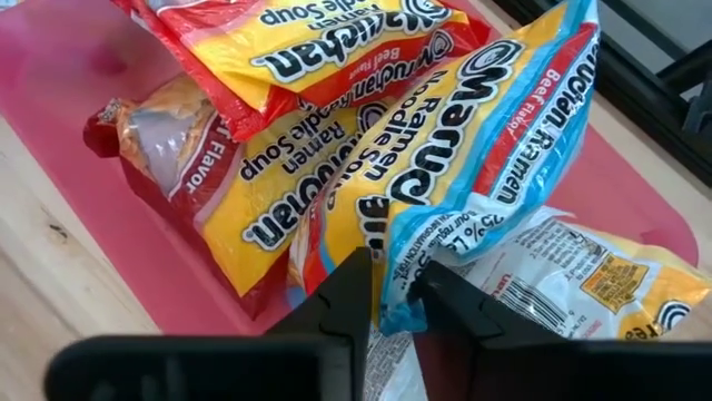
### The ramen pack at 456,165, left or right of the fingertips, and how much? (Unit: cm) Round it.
2 centimeters right

